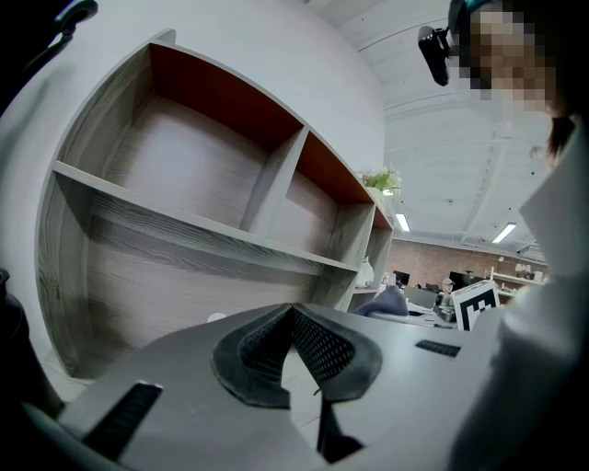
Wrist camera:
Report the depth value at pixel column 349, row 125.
19.3 in
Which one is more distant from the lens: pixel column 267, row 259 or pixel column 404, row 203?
pixel column 404, row 203
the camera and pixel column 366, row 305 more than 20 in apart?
no
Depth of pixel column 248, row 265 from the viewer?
12.2 in
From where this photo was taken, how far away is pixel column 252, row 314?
3.5 in
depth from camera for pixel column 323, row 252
18.5 in
